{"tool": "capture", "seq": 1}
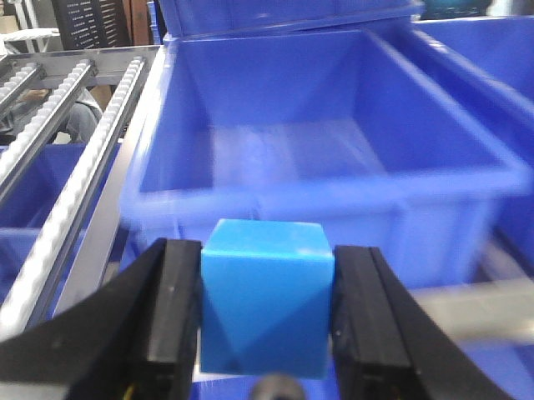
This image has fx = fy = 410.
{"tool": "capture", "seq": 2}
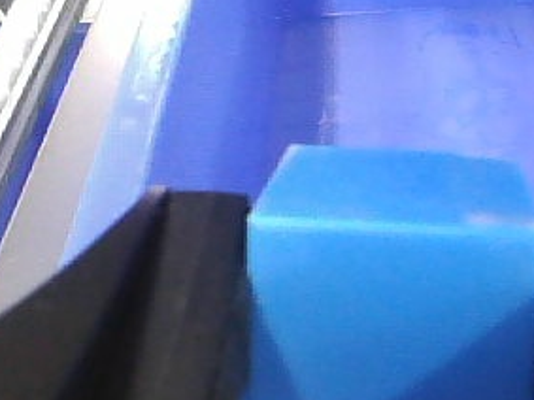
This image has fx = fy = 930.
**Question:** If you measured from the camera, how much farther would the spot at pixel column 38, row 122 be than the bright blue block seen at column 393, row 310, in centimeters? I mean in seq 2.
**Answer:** 57.0

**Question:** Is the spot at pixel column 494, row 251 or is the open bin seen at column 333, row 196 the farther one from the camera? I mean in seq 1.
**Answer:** spot at pixel column 494, row 251

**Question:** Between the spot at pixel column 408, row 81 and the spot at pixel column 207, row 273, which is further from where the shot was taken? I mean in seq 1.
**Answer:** spot at pixel column 408, row 81

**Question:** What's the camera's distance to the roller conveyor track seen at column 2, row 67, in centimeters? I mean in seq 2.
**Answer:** 64.5

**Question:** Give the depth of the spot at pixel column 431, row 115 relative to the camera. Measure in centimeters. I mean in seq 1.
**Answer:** 48.3

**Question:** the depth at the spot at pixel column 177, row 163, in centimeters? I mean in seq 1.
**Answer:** 53.2

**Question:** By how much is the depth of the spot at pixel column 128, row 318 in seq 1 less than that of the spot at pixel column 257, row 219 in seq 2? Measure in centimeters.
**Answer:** 2.9

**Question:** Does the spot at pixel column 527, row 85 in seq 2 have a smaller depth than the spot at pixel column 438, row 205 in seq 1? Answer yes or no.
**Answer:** no

